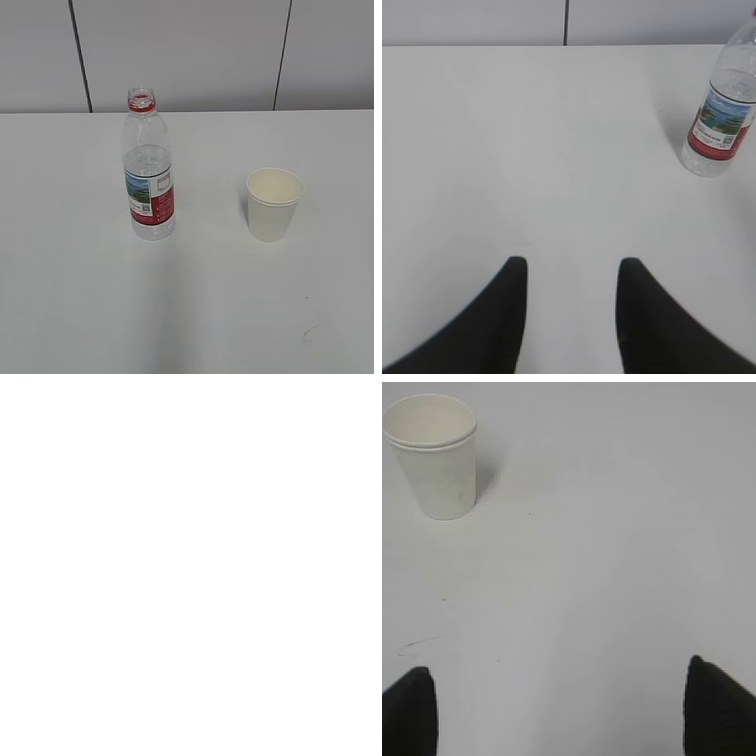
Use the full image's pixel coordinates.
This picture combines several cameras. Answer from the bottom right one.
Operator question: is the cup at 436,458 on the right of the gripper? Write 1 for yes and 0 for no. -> 0
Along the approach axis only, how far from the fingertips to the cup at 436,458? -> about 0.291 m
